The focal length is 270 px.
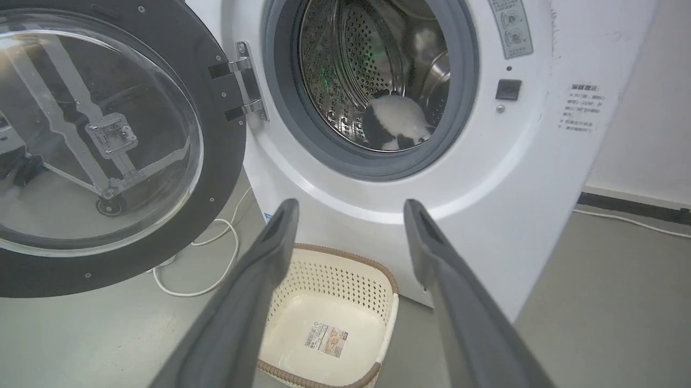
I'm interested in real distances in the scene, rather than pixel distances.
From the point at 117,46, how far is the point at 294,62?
0.255 metres

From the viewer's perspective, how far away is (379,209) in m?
0.495

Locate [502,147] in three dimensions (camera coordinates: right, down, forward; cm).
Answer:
(19.6, -5.5, 32.3)

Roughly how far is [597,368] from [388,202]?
0.492m

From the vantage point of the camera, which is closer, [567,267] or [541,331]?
[541,331]

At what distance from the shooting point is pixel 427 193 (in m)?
0.420

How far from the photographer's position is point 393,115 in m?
0.604

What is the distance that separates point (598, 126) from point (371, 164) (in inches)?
11.91

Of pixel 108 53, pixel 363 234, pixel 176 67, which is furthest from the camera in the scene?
pixel 363 234

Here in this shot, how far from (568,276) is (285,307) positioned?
2.221 feet

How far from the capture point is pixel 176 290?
71.9 centimetres

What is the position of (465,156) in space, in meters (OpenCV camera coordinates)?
(0.165, -0.048, 0.355)

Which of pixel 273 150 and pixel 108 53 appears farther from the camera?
pixel 273 150

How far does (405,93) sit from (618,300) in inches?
27.23

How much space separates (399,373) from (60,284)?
577mm

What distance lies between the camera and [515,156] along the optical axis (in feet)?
1.014

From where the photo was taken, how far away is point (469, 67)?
0.966 feet

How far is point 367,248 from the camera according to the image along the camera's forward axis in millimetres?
556

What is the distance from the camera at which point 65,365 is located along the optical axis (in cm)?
57.1

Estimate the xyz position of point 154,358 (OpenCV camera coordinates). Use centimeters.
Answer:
(-42.2, 37.4, 57.3)

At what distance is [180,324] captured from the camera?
24.96 inches

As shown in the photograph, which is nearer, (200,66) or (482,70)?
(482,70)

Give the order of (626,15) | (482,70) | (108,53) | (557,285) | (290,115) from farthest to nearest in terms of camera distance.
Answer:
(557,285) > (290,115) > (108,53) > (482,70) > (626,15)
